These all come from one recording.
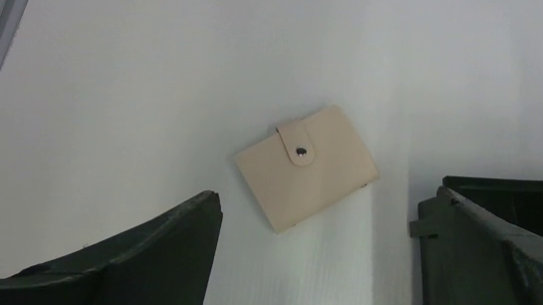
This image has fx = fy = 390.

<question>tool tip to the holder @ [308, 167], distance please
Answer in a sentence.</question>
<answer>Right now, the holder @ [308, 167] is 18.9 centimetres from the gripper tips.</answer>
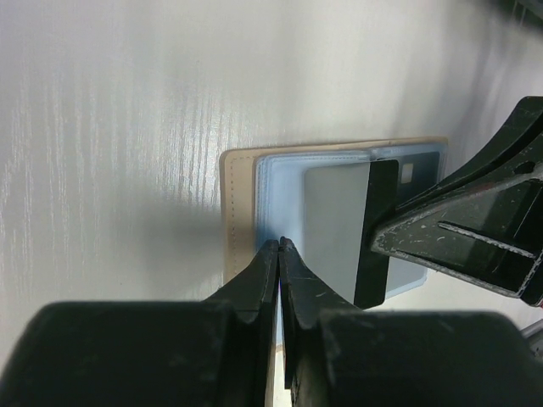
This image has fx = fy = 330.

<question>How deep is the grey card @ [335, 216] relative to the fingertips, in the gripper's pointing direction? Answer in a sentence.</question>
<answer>The forward offset of the grey card @ [335, 216] from the gripper's fingertips along the tool axis is 2.2 centimetres.</answer>
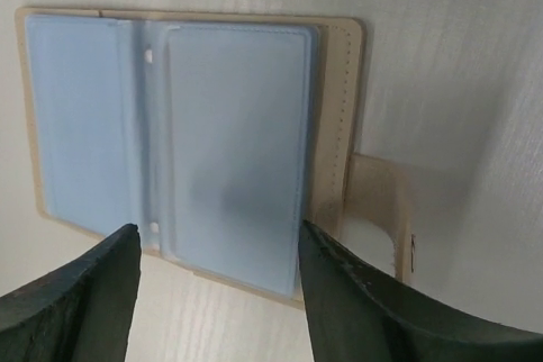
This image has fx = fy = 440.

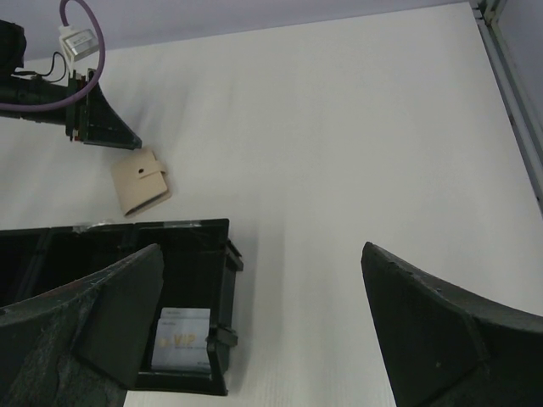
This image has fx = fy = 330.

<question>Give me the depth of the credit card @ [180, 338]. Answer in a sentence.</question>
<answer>Seen from the camera, the credit card @ [180, 338] lies at a depth of 39.9 centimetres.</answer>
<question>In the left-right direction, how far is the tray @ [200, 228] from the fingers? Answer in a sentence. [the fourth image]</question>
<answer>The lateral offset of the tray @ [200, 228] from the gripper fingertips is 7.9 centimetres to the left.</answer>
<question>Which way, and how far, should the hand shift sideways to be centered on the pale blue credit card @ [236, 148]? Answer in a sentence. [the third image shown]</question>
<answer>In the left-right direction, the pale blue credit card @ [236, 148] is displaced from the claw by 0.6 centimetres to the right.</answer>
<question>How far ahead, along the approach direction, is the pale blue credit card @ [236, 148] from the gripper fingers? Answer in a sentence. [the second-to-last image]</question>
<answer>Moving straight along its axis, the tool tip reaches the level of the pale blue credit card @ [236, 148] after 3.1 centimetres.</answer>
